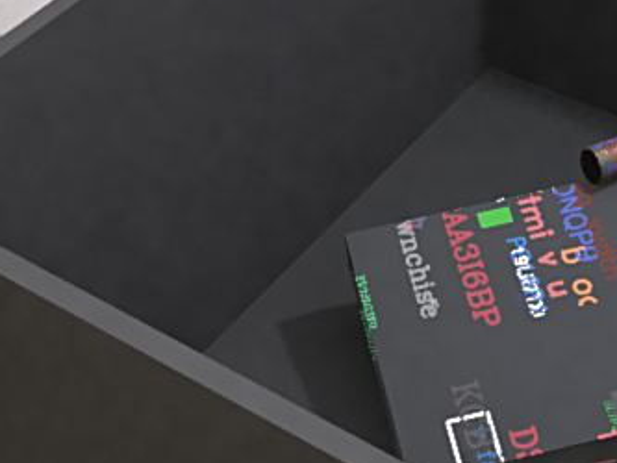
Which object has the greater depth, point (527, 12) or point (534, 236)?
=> point (527, 12)
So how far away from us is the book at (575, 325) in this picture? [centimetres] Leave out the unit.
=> 60
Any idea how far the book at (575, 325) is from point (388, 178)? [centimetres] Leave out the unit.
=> 18
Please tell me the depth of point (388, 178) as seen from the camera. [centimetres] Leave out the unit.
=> 75
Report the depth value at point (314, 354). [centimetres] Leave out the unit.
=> 67
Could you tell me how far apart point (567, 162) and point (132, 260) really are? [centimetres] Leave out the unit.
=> 27
